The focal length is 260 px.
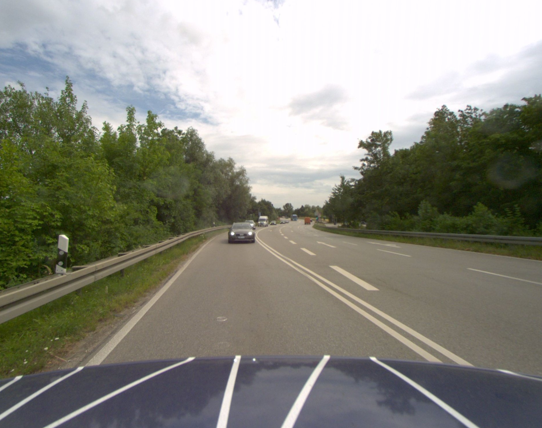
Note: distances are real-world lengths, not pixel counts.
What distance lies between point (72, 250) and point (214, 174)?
34.7 metres

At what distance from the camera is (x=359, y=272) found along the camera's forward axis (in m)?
8.49

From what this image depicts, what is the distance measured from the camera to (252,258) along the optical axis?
1135 cm

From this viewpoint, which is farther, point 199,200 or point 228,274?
point 199,200

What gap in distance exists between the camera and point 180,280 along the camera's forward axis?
716 centimetres

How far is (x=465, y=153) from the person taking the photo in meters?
25.5

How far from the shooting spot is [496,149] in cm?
2138

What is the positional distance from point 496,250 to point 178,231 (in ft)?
60.0

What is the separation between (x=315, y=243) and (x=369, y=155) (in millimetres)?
15627

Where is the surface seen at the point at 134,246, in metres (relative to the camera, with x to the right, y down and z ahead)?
(-6.44, 1.51, 11.55)

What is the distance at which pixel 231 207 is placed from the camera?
2113 inches

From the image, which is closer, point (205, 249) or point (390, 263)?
point (390, 263)

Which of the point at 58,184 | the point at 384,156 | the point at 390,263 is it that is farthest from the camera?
the point at 384,156

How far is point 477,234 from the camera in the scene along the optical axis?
564 inches

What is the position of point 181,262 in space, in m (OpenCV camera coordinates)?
(-3.56, 1.90, 9.84)

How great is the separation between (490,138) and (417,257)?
47.9ft

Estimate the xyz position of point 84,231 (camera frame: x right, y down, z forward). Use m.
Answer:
(-5.74, 0.53, 7.36)

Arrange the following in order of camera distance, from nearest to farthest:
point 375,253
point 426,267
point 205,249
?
point 426,267, point 375,253, point 205,249

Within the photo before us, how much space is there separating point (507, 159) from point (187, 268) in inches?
875

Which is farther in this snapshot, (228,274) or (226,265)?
(226,265)

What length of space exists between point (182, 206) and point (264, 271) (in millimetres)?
14732

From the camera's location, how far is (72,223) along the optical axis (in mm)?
6178

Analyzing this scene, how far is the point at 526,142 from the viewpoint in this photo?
72.6 ft
